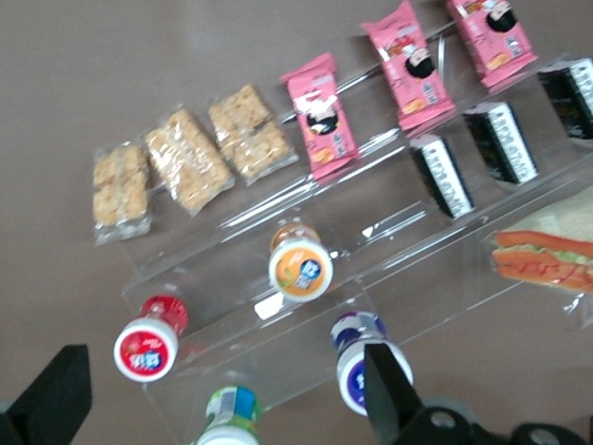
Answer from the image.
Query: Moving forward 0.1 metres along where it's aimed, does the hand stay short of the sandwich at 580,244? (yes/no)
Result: yes
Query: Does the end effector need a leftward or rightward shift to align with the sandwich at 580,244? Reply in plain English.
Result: Looks like right.
